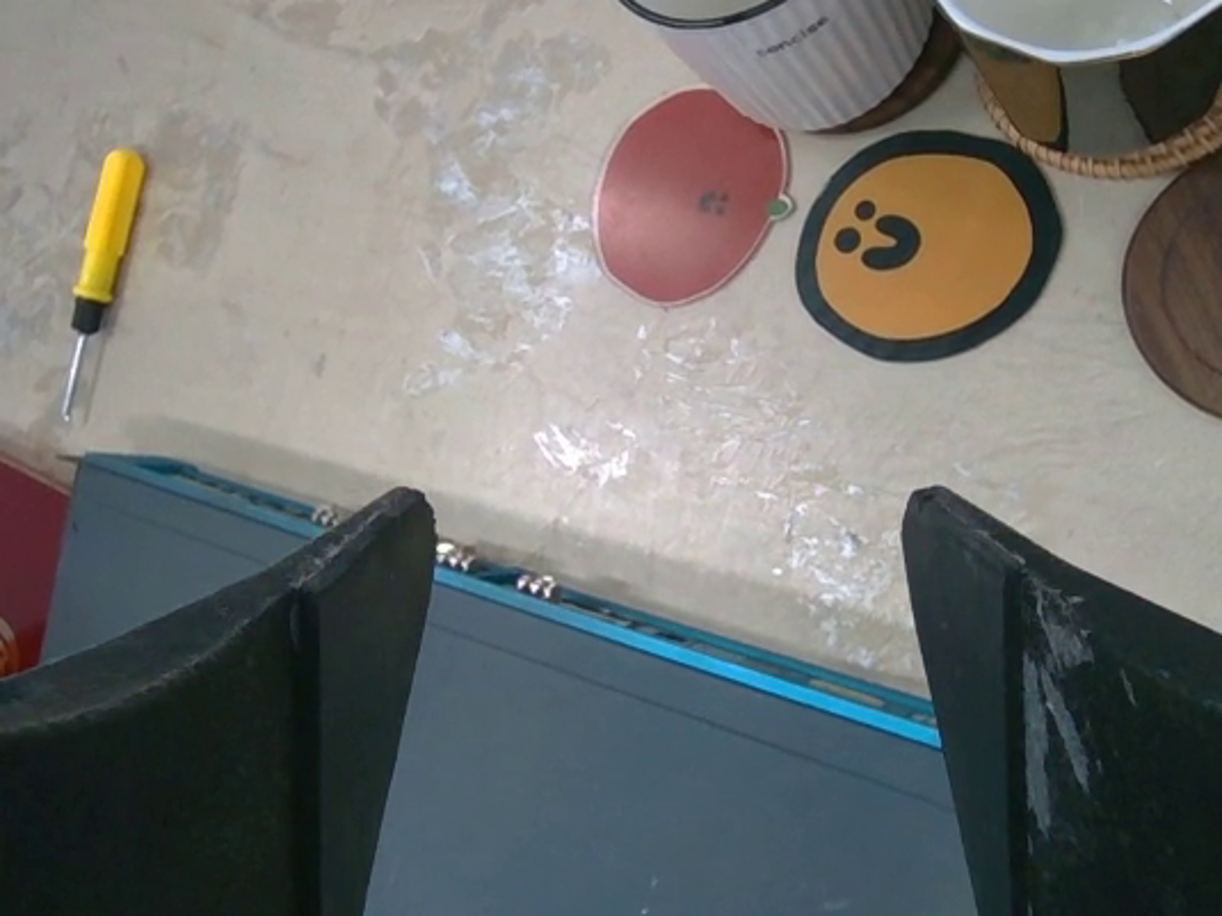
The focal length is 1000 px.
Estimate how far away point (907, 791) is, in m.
0.292
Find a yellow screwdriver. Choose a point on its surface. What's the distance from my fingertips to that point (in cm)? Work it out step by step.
Where the fingertips would meet: pixel (667, 504), depth: about 15.0 cm
Yellow screwdriver: pixel (117, 190), depth: about 52.1 cm
Forward = object depth - fingertip depth = 52.1 - 15.0 = 37.1 cm
Right of the fingertips: about -29.5 cm
Down from the fingertips: about -12.7 cm
Total distance = sqrt(forward^2 + right^2 + down^2) = sqrt(37.1^2 + (-29.5)^2 + (-12.7)^2) = 49.1 cm
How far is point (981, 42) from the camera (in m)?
0.231
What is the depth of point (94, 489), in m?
0.460
